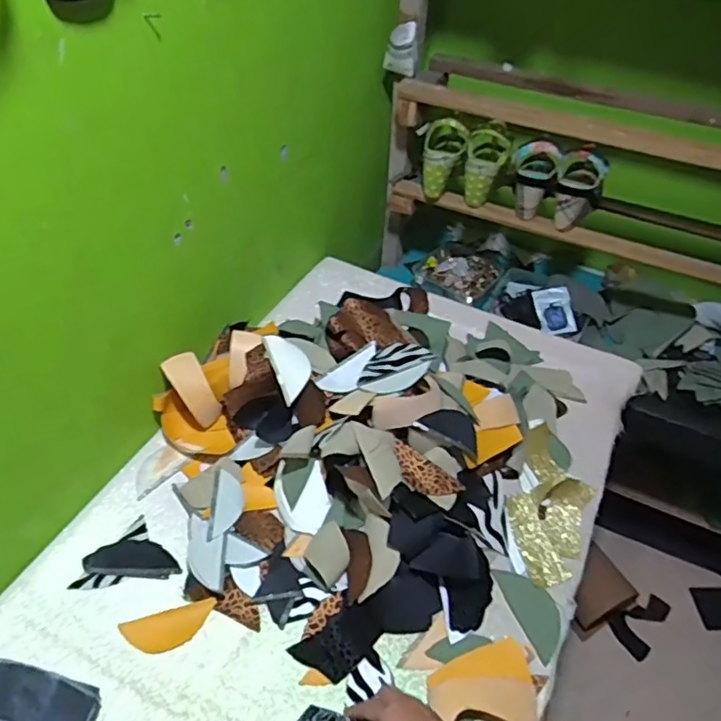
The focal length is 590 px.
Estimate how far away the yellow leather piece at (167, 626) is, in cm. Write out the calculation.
Edges: (118, 630), (216, 601)
True span parallel to the image plane ~ 11.7 cm
Apparent span = sqrt((216 - 118)**2 + (630 - 601)**2) = 102 px
Distance = focal length * true span / apparent span = 590 * 11.7 / 102 = 67.7 cm
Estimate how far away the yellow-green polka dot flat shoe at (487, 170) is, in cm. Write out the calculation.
Edges: (494, 121), (477, 208)
True span parallel to the image plane ~ 17.2 cm
Apparent span = sqrt((494 - 477)**2 + (208 - 121)**2) = 89 px
Distance = focal length * true span / apparent span = 590 * 17.2 / 89 = 114.0 cm
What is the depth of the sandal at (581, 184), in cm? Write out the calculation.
Edges: (590, 146), (562, 232)
True span parallel to the image plane ~ 16.8 cm
Apparent span = sqrt((590 - 562)**2 + (232 - 146)**2) = 90 px
Distance = focal length * true span / apparent span = 590 * 16.8 / 90 = 110.1 cm
